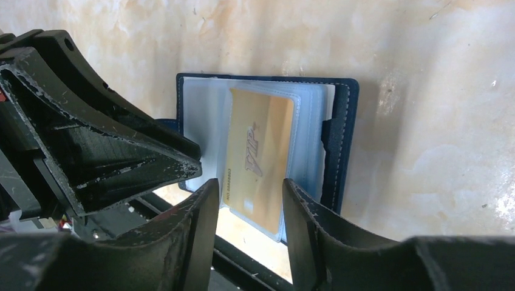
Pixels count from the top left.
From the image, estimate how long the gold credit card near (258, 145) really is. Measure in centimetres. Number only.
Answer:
8.4
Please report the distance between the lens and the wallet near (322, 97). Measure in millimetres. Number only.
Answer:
135
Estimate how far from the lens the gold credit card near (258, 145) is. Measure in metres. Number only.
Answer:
0.166
